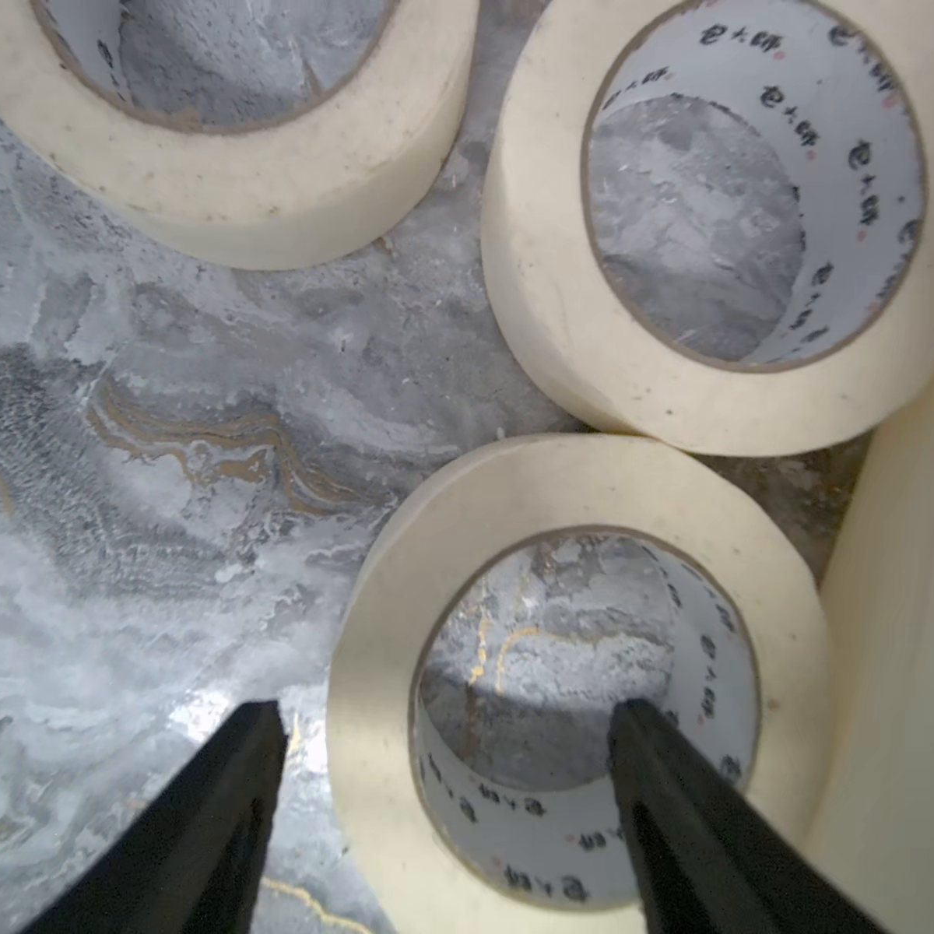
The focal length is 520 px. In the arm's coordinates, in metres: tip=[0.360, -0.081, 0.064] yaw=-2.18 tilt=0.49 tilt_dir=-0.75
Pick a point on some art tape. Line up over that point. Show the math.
Art tape: pixel (475, 854)
Going straight down, the gripper lands at: (432, 632)
Error right in the picture ≈ 0.008 m
Error up in the picture ≈ -0.037 m
Picture right, in the arm's axes = (cos(yaw), sin(yaw)) = (cos(-2.18), sin(-2.18)) = (-0.572, -0.820)
Picture up, in the arm's axes = (-sin(yaw), cos(yaw)) = (0.820, -0.572)
Move = error right × picture right + error up × picture up = 0.008 × (-0.572, -0.820) + (-0.037) × (0.820, -0.572) = (-0.035, 0.015) m
Target = tip + move = (0.360, -0.081) + (-0.035, 0.015) = (0.325, -0.066) m
Length of the move = √((-0.035)² + 0.015²) = 0.038 m
Already lined up (within 0.02 m)? 0.038 ≥ 0.02, so no
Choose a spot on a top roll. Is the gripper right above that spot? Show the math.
Top roll: pixel (282, 192)
Going straight down, the gripper lands at: (432, 632)
Error right in the picture ≈ -0.033 m
Error up in the picture ≈ 0.099 m
Picture right, in the arm's axes = (cos(yaw), sin(yaw)) = (cos(-2.18), sin(-2.18)) = (-0.572, -0.820)
Picture up, in the arm's axes = (-sin(yaw), cos(yaw)) = (0.820, -0.572)
Move = error right × picture right + error up × picture up = -0.033 × (-0.572, -0.820) + 0.099 × (0.820, -0.572) = (0.100, -0.030) m
Target = tip + move = (0.360, -0.081) + (0.100, -0.030) = (0.460, -0.111) m
Length of the move = √(0.100² + (-0.030)²) = 0.104 m
Lined up (within 0.02 m)? 0.104 ≥ 0.02, so no
